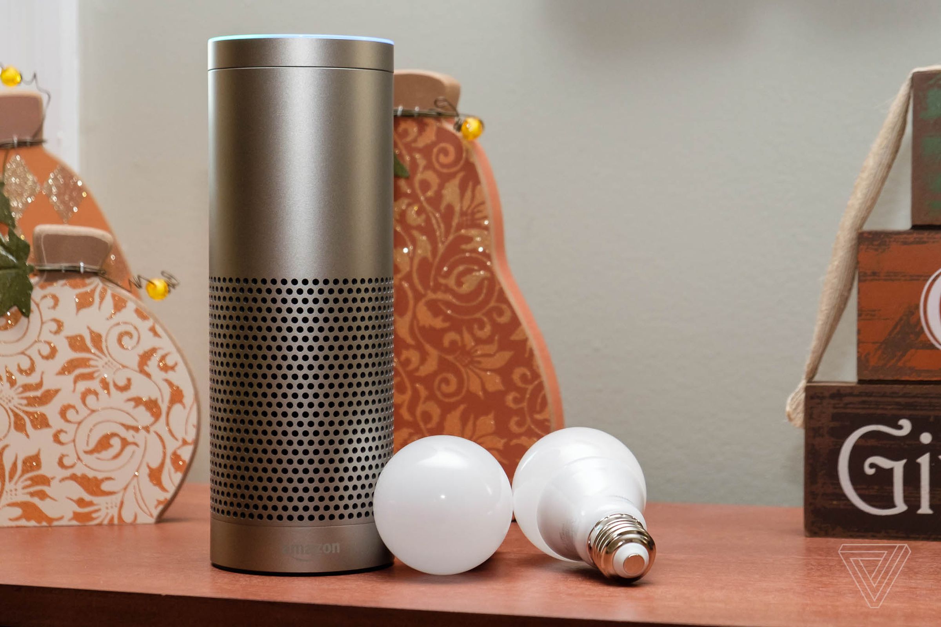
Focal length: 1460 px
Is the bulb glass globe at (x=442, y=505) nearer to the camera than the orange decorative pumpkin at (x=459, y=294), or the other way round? the bulb glass globe
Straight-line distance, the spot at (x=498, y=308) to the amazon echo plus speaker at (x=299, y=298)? 16.8 centimeters
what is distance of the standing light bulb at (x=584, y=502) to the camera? 63.4 centimeters
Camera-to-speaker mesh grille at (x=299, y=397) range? 64.2 centimeters
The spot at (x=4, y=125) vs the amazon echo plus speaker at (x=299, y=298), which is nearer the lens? the amazon echo plus speaker at (x=299, y=298)
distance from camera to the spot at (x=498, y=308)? 78.4 centimeters
